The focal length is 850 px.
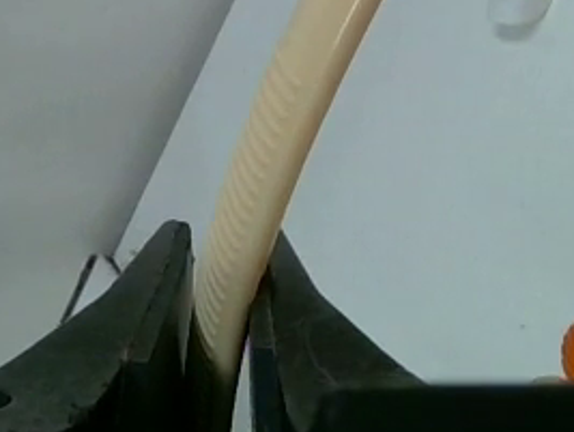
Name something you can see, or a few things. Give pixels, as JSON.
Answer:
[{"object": "hanger", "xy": [299, 87]}]

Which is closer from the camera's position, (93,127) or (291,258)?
(291,258)

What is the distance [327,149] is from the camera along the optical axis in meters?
0.665

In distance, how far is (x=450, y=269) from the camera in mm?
549

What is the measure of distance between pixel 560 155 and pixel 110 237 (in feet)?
1.786

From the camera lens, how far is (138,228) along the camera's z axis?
0.872m

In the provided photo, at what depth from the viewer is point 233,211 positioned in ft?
0.312

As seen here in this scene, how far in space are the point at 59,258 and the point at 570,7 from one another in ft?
1.936

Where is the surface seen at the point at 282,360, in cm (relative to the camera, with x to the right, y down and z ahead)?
(-0.1, 1.4, 8.6)

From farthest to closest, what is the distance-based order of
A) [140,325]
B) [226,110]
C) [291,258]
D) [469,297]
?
[226,110] → [469,297] → [291,258] → [140,325]

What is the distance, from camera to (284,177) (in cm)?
9.1

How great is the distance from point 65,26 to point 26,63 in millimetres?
50

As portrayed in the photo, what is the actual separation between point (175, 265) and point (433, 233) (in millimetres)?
463

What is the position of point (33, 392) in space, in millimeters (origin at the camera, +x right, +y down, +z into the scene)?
(-22, 15, 76)

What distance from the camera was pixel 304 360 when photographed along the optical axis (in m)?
0.085

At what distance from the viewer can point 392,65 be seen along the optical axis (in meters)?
0.627

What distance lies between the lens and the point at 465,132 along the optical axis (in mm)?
562
